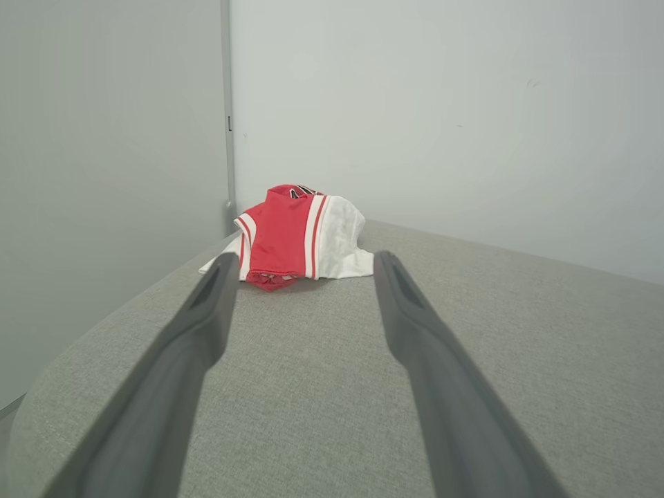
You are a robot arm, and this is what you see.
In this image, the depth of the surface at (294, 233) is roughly 38 centimeters.
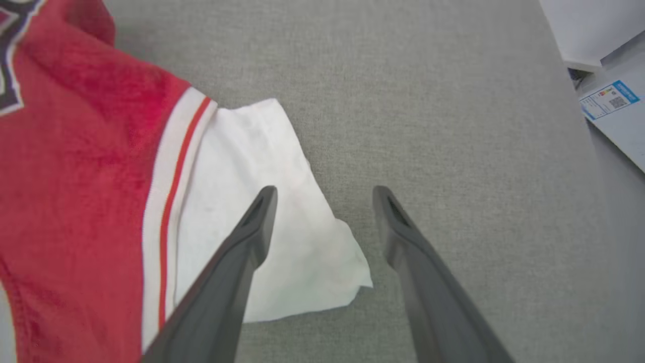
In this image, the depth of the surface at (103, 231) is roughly 13 centimeters.
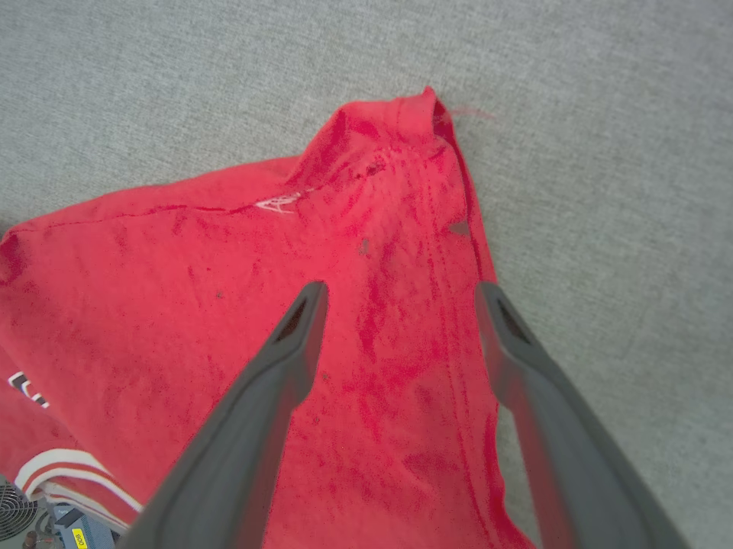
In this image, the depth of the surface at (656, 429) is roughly 14 centimeters.
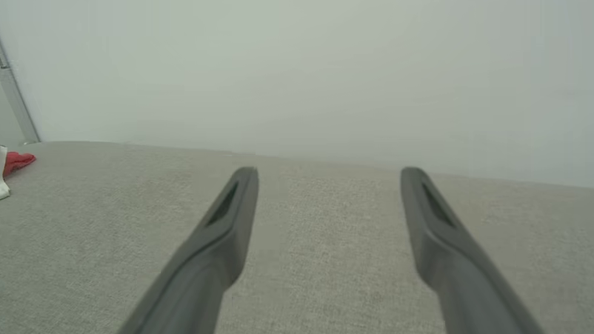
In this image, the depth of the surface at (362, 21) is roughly 56 centimeters.
